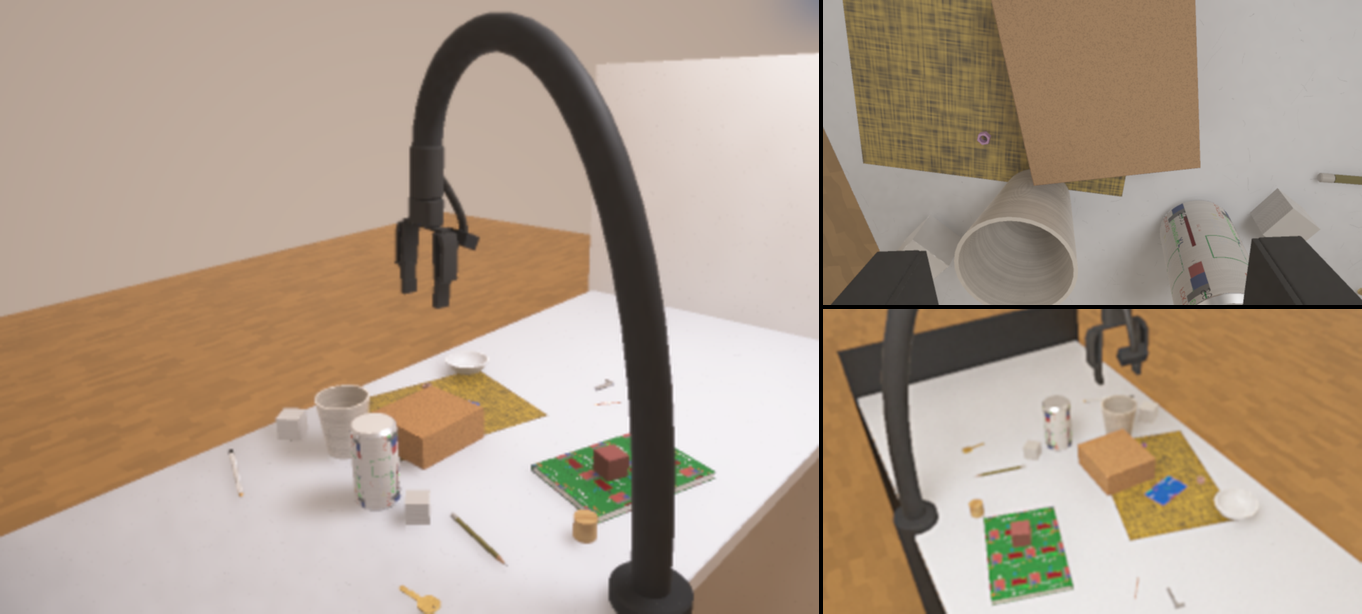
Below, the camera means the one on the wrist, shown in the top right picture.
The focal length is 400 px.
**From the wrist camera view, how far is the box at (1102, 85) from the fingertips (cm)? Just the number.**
18.8

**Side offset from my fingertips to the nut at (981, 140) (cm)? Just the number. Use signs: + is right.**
-9.1

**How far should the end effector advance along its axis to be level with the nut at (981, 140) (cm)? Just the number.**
24.8

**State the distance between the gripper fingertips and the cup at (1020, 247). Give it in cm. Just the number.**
27.1

